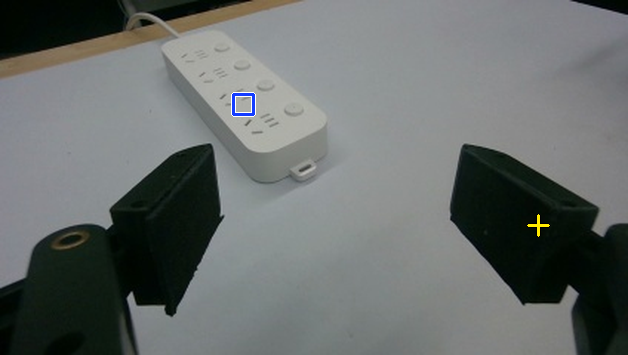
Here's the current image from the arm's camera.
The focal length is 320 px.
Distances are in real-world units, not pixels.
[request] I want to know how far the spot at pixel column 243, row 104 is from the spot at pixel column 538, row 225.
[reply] 22.3 cm.
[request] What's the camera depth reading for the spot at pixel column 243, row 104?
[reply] 25.6 cm.
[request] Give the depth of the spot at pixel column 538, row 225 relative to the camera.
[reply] 7.3 cm.
